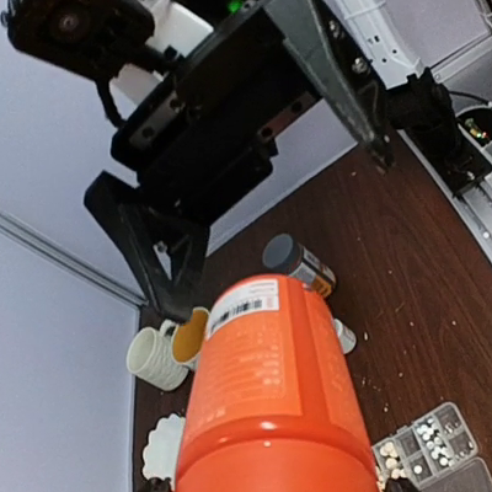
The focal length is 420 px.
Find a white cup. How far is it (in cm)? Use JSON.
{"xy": [151, 362], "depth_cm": 68.0}
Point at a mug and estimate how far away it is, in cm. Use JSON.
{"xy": [186, 348], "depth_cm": 58.8}
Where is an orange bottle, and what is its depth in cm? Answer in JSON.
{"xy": [277, 491], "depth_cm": 7.3}
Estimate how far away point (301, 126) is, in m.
0.718
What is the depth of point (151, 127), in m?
0.180
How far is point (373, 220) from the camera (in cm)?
60.8
